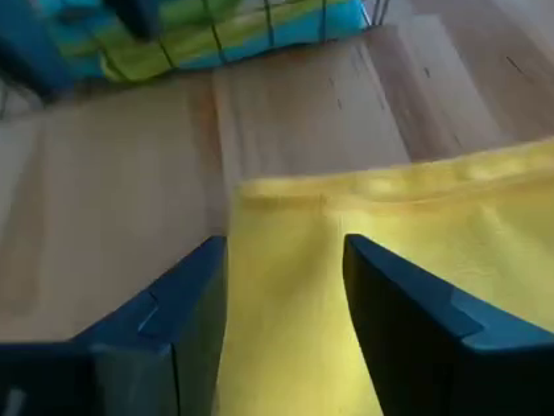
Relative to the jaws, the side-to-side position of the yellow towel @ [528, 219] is 10.0 centimeters to the right.
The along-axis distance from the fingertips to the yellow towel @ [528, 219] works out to 5.6 centimeters.
